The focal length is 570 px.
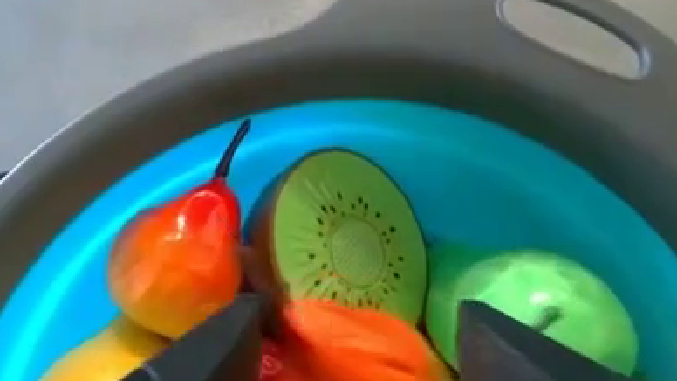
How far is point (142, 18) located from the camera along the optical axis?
128.9 centimetres

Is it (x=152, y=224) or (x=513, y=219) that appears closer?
(x=152, y=224)

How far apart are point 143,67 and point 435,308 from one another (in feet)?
4.113

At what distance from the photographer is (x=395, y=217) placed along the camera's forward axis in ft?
0.472

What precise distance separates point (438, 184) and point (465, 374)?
6.3 cm

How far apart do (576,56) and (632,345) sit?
6.5 centimetres

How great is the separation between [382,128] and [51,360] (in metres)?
0.094

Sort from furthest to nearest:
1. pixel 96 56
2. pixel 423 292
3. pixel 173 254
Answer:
pixel 96 56 → pixel 423 292 → pixel 173 254

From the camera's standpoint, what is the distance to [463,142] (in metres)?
0.142

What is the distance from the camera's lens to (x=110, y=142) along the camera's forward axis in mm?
115

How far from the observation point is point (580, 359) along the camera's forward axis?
0.258 feet

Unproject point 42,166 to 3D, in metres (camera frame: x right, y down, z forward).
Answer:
(-0.059, -0.005, 0.110)

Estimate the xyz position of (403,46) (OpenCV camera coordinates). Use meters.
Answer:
(0.013, -0.030, 0.121)

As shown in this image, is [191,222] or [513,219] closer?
[191,222]

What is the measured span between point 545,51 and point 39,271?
0.118m

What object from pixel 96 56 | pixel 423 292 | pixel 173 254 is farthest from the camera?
pixel 96 56

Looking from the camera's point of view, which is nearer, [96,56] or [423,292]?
[423,292]

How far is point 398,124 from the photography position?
0.139 meters

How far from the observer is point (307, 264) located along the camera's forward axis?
0.411ft

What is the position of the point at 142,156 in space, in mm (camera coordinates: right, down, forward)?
(-42, -7, 120)

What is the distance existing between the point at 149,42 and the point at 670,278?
1.301 m

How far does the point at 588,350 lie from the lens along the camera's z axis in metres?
0.121

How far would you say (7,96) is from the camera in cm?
121.2
